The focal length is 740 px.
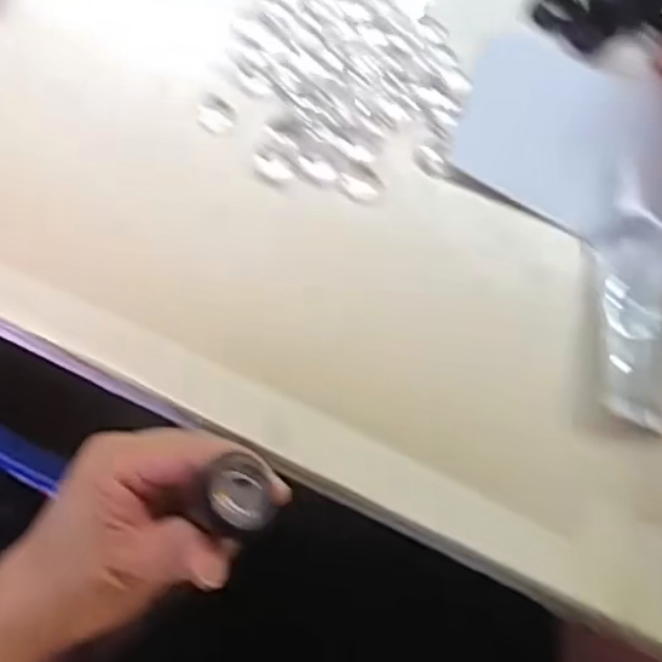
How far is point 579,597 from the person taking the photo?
37.4 centimetres

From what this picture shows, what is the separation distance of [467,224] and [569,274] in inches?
2.18

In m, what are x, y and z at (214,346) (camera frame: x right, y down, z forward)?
(-0.061, 0.007, 0.384)

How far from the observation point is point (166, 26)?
0.417 m

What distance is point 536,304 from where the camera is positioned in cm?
40.8

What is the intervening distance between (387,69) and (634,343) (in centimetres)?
19.4

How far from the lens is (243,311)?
0.390 metres

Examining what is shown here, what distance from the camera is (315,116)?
1.362 ft

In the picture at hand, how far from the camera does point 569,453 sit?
390 mm

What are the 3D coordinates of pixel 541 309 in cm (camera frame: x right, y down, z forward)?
(10.3, -1.5, 40.7)

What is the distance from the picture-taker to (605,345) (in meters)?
0.401

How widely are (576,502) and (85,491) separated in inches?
8.82

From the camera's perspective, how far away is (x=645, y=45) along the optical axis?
19.09 inches

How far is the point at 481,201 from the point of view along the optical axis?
42.5cm

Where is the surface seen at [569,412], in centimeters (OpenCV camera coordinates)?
(10.8, 3.4, 39.3)
